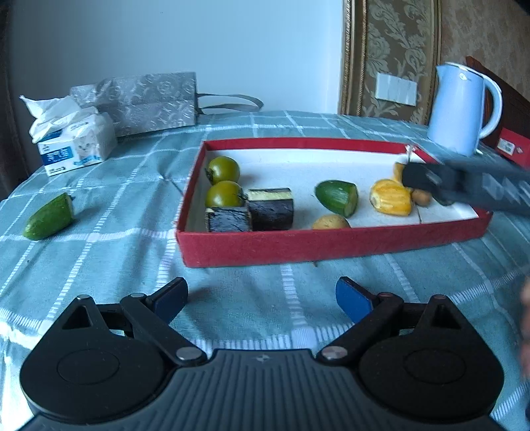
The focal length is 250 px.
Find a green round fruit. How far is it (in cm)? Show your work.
Pixel: (223, 168)
Edges: (206, 171), (238, 168)
Size in the image = √((238 − 206)² + (171 − 168)²) = 32 px
Real size ≈ 3.4 cm
Depth = focal length × real size ÷ size in the image = 250 × 3.4 ÷ 32 = 26.6 cm
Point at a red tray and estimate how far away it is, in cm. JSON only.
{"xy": [201, 249], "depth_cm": 16.2}
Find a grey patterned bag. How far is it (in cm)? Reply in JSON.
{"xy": [140, 103], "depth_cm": 42.3}
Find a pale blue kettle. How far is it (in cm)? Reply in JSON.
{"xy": [455, 124], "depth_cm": 44.7}
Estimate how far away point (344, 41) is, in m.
0.56
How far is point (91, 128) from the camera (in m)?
0.31
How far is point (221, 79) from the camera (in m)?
0.66
